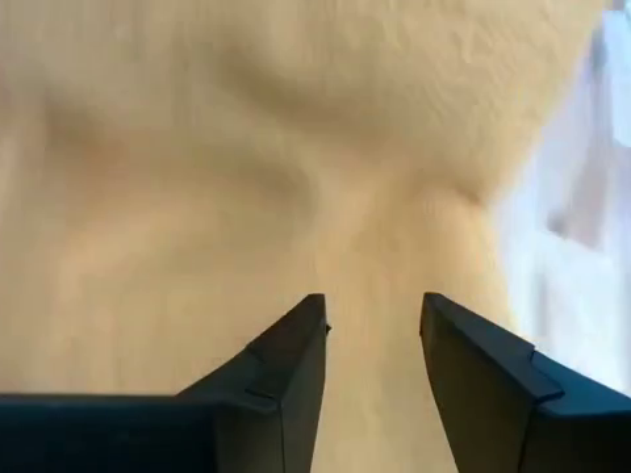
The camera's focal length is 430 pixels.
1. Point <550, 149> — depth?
203 millimetres
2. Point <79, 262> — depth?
124 millimetres
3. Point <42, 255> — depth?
122 millimetres
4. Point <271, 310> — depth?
134 millimetres
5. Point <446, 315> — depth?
87 millimetres
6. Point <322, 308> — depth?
97 millimetres
